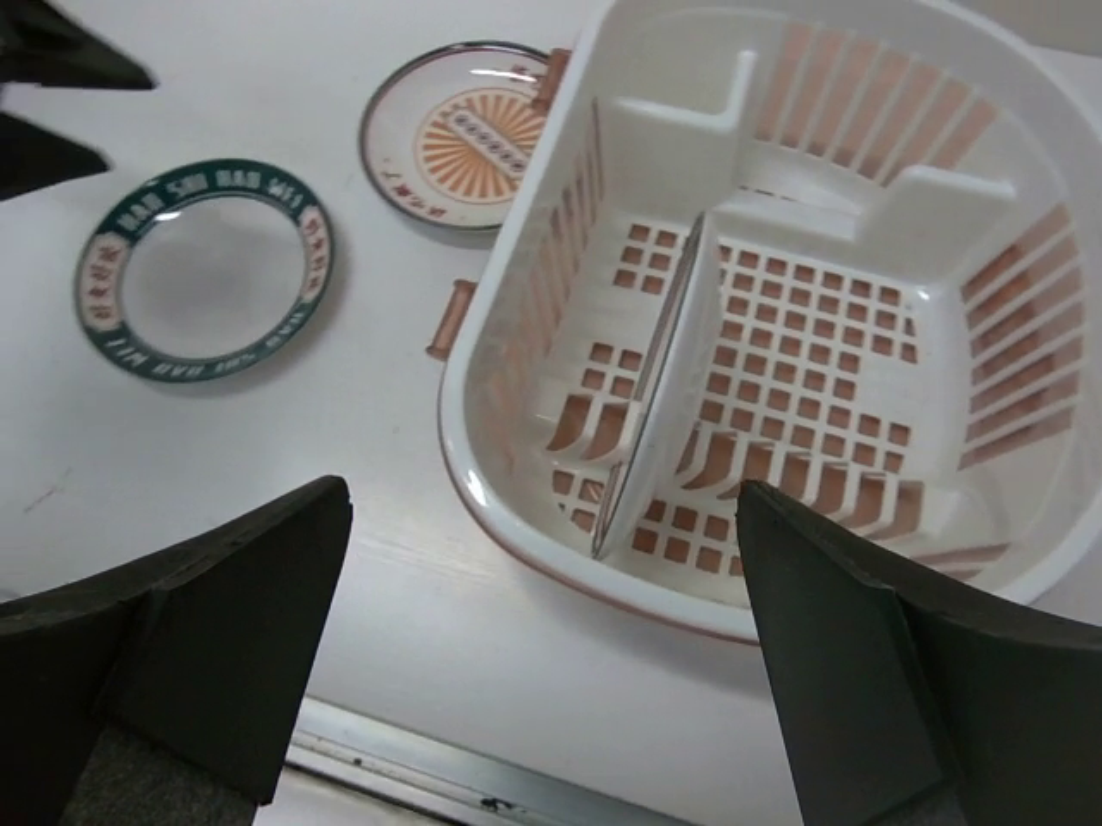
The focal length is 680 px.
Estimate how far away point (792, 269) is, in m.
0.517
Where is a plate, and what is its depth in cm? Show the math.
Position in the image: (204, 271)
Endpoints: (84, 331), (324, 211)
Size in pixels = √((324 − 84)² + (331 − 211)²) = 268 px
Real size ≈ 19.7 cm
Distance from the camera = focal length × real size / size in pixels = 680 × 19.7 / 268 = 50.0 cm
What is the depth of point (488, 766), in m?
0.411
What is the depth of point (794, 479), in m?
0.418
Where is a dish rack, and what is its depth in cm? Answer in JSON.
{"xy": [908, 288], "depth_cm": 50.9}
